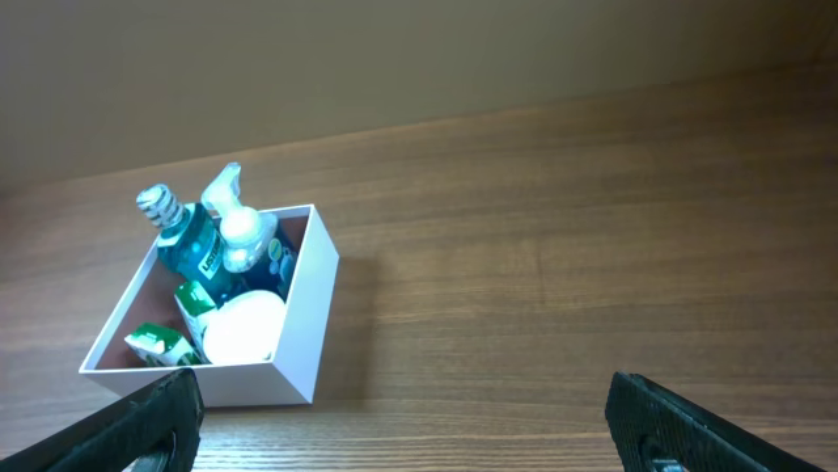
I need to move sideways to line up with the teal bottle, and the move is 8.9 inches left.
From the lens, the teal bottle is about 16.6 inches away.
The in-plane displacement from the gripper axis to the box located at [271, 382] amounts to 5.1 inches left and 8.1 inches down.
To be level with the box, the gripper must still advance 8.5 inches.
